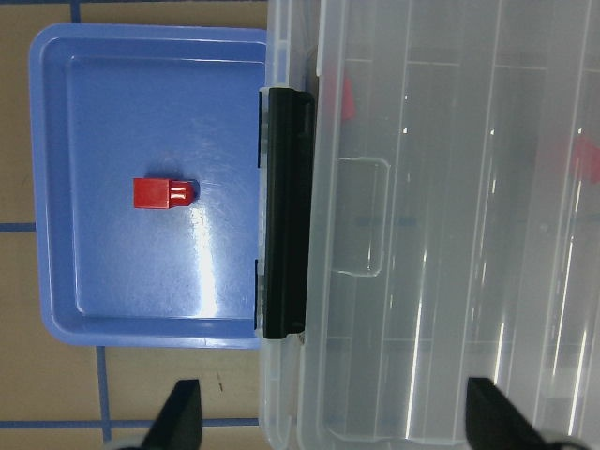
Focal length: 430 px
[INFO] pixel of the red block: column 161, row 192
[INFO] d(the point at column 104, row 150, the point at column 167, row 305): 0.181 meters
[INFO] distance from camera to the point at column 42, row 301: 0.456 meters
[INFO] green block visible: 0
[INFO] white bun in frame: 0
